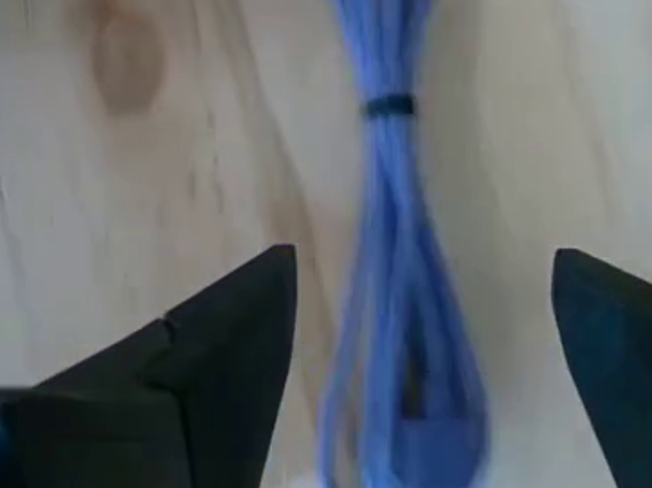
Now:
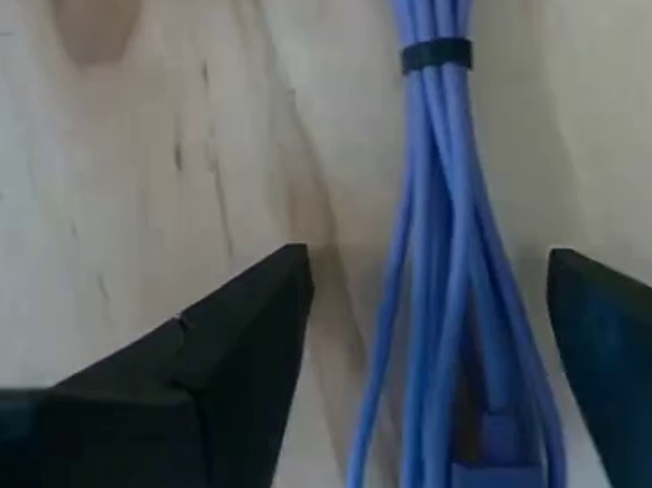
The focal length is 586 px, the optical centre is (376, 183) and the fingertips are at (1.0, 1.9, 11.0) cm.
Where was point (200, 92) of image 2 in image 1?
[207, 133]
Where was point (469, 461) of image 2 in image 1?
[407, 412]
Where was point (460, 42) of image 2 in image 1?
[407, 97]
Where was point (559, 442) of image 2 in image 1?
[484, 405]
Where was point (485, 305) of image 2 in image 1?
[426, 300]
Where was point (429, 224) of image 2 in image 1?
[381, 234]
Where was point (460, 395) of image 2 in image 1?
[405, 366]
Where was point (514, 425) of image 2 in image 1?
[448, 392]
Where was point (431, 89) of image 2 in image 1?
[382, 132]
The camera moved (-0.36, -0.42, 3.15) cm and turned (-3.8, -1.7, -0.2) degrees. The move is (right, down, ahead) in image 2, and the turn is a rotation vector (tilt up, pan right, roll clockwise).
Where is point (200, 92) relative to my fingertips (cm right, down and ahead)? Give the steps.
Same point in image 1: (207, 133)
Lens distortion: small
Corrected for the turn = (207, 133) rotated by (3.8, 1.7, 0.2) degrees = (225, 94)
Parallax in x = 225 - 200 = 25 px
Pixels from centre = 225 - 376 = -151 px
Depth = (focal length * move right - pixels from centre * move ahead) / parallax = (586 * (-0.36) - (-151) * 3.15) / 25 = (-210.96 - (-475.65)) / 25 = 264.69 / 25 = 10.6 cm
Right of the camera = (x - centre x) * depth / focal length = (200 - 376) * 10.6 / 586 = -3.2 cm
Down from the camera = (y - centre y) * depth / focal length = (92 - 183) * 10.6 / 586 = -1.6 cm
From the fingertips = (right, down, depth) - fingertips = (-3.2, -1.6, 10.6) - (1.0, 1.9, 11.0) = (-4.2, -3.5, -0.4) cm
Between the fingers? no
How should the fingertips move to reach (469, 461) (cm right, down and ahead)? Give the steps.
Same point in image 1: (407, 412)
Lens distortion: small
Corrected for the turn = (407, 412) rotated by (3.8, 1.7, 0.2) degrees = (423, 369)
Parallax in y = 369 - 461 = -92 px
Pixels from centre = 369 - 183 = 186 px
Depth = (focal length * move down - pixels from centre * move ahead) / parallax = (586 * (-0.42) - 186 * 3.15) / (-92) = (-246.12 - 585.9) / (-92) = -832.02 / (-92) = 9.0 cm
Right of the camera = (x - centre x) * depth / focal length = (469 - 376) * 9.0 / 586 = 1.4 cm
Down from the camera = (y - centre y) * depth / focal length = (461 - 183) * 9.0 / 586 = 4.3 cm
From the fingertips = (right, down, depth) - fingertips = (1.4, 4.3, 9.0) - (1.0, 1.9, 11.0) = (0.4, 2.4, -2.0) cm
Between the fingers? maybe
